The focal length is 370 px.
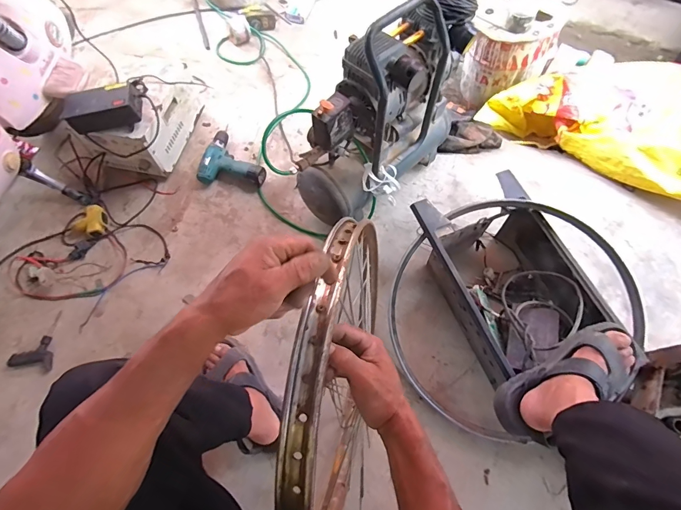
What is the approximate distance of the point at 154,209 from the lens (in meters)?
1.086

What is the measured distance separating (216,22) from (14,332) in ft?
4.326

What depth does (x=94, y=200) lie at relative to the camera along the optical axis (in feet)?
3.519

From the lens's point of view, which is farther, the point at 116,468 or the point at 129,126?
the point at 129,126

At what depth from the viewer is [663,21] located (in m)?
1.838

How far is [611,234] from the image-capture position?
1.031 meters

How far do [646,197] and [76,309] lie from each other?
1.608 meters

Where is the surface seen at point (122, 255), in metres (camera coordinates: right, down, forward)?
(-0.598, 0.002, 1.025)

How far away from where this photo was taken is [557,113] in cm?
122.1

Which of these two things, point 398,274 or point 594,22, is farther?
point 594,22

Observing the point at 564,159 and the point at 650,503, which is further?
the point at 564,159

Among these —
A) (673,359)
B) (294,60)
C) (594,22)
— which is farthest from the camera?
(594,22)

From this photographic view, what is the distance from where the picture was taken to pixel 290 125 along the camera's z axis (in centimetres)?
119.8

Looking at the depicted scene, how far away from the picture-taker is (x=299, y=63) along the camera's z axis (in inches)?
55.28

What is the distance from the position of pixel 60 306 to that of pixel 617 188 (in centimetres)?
158.3

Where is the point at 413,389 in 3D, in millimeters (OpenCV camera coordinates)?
(166, 309, 855)

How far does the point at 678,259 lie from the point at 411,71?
912 mm

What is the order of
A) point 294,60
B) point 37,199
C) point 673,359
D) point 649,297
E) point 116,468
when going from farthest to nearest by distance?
1. point 294,60
2. point 37,199
3. point 649,297
4. point 673,359
5. point 116,468

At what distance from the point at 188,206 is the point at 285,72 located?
659 mm

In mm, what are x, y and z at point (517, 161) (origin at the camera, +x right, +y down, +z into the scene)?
(556, -293, 1176)

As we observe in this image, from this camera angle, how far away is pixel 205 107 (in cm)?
125.6

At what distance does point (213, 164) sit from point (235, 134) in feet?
0.534

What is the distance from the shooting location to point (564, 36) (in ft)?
5.481
